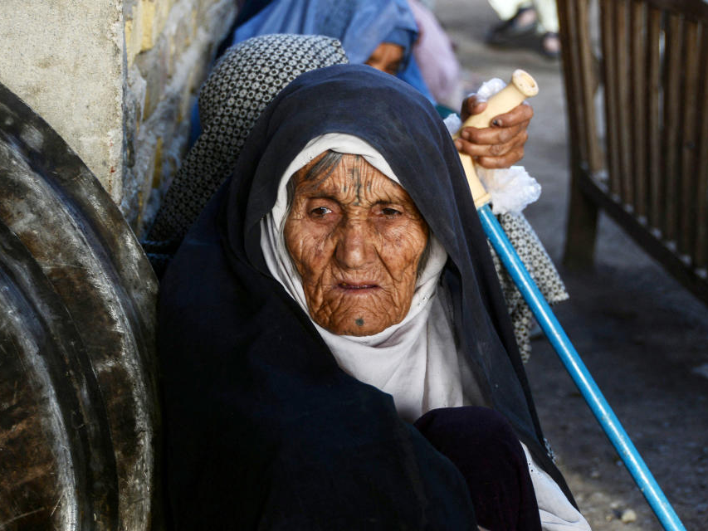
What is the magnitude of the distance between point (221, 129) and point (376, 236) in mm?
857

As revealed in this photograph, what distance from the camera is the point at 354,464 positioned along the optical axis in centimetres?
145

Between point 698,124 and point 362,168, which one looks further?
point 698,124

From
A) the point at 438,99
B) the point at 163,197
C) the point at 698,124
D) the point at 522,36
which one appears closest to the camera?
the point at 163,197

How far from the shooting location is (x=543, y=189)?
6.40 m

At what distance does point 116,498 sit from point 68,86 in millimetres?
846

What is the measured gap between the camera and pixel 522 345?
8.63 feet

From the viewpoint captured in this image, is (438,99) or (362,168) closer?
(362,168)

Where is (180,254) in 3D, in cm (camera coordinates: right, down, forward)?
(-38, -2, 181)

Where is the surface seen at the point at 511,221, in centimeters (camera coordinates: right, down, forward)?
(49, -14, 253)

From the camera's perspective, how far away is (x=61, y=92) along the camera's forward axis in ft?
5.64

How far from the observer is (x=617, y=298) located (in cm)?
469

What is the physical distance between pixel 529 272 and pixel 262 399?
133cm

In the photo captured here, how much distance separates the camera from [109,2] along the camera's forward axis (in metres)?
1.67

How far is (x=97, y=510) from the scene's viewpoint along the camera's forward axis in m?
1.59

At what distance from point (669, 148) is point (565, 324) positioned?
108 cm

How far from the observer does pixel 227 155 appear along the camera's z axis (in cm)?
244

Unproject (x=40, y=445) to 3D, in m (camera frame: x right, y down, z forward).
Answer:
(-0.58, 0.33, 1.51)

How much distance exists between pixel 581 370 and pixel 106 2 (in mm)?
1442

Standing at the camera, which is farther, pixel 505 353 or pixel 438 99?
pixel 438 99

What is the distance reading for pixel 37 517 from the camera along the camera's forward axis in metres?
1.53

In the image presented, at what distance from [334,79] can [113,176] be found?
0.53m

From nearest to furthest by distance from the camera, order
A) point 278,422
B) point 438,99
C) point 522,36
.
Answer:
point 278,422, point 438,99, point 522,36
